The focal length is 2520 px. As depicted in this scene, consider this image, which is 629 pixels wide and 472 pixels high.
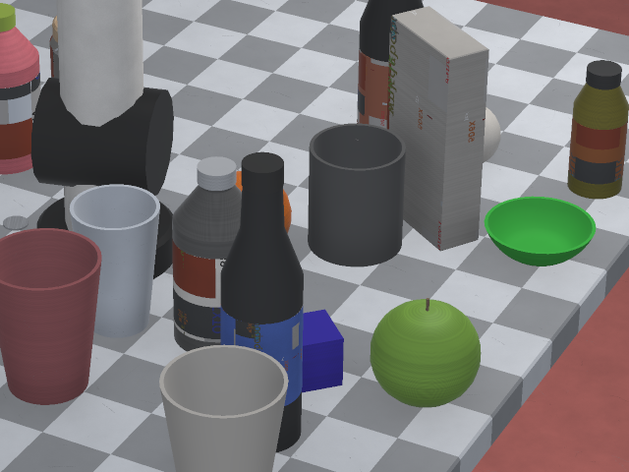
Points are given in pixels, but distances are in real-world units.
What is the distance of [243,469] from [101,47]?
1.253 ft

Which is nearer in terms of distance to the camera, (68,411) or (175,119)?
(68,411)

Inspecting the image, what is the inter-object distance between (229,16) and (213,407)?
0.741 meters

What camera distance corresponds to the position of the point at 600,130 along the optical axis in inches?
84.75

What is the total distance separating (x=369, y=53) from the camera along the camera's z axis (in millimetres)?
2159

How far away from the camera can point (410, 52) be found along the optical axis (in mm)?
2068

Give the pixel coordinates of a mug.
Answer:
[356,195]

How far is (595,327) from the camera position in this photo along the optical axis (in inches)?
123.79

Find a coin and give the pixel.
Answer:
(15, 222)

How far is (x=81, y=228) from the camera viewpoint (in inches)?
76.33

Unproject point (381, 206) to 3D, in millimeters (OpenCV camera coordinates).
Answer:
(55, -24, 2063)

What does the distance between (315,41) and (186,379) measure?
0.703 meters

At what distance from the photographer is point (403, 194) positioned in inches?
82.19

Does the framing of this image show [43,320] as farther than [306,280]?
No

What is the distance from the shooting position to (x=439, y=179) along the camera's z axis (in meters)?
2.079

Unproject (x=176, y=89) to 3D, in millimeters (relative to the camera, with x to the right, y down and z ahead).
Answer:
(-129, -136, 2348)

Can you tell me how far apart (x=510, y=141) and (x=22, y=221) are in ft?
1.486

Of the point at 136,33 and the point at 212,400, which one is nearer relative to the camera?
the point at 212,400

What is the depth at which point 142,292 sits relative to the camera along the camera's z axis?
77.80 inches
